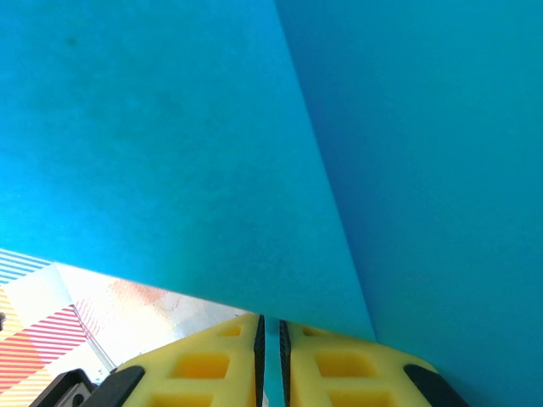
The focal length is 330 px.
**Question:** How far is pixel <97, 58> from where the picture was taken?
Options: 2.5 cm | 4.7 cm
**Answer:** 4.7 cm

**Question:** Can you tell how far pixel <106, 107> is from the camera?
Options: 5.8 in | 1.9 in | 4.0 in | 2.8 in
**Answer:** 1.9 in

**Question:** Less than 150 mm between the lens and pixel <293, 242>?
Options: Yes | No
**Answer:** Yes

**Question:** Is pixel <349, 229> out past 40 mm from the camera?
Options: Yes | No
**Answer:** Yes

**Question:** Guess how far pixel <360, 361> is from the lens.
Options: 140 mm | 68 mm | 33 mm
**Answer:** 68 mm

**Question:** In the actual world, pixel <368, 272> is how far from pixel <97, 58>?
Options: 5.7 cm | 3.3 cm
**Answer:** 5.7 cm

